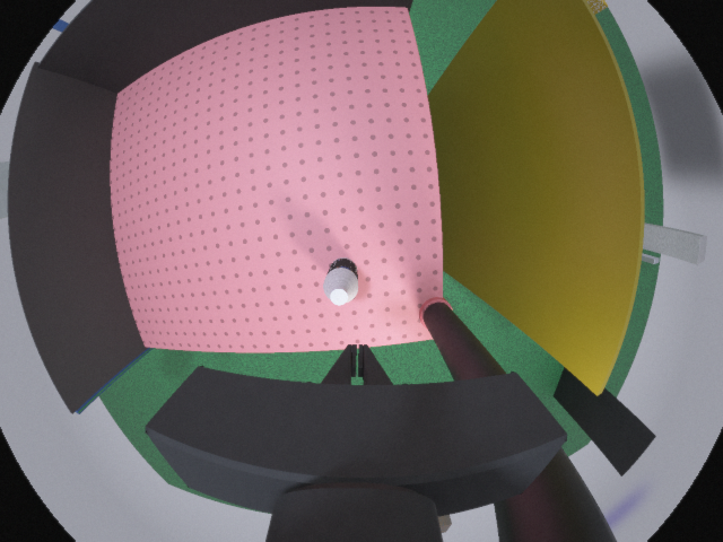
What's the 3D distance the bottle located at (341,281) to point (555,468)?
[A] 40.6 cm [B] 65.0 cm
-> A
Measure the straight-line distance from point (249,158) to point (212,66).
[A] 35.7 cm [B] 7.5 cm [C] 16.3 cm
-> A
the depth at the bottle located at (341,281)?
[A] 66.2 cm [B] 43.9 cm [C] 100.0 cm
-> B
From this vantage point, how far off is point (339,24)?
[A] 14.6 cm [B] 24.8 cm [C] 8.6 cm [D] 42.3 cm
-> D
Which is at less depth: point (249,158) or point (350,286)?
[A] point (249,158) [B] point (350,286)
-> B
If I drew a straight line from point (350,286) to point (589,262), how long would it be?
[A] 32.8 cm [B] 49.9 cm
-> B
Length of the straight line joining point (133,157) and point (339,24)?
[A] 74.1 cm [B] 15.8 cm [C] 34.2 cm
-> A
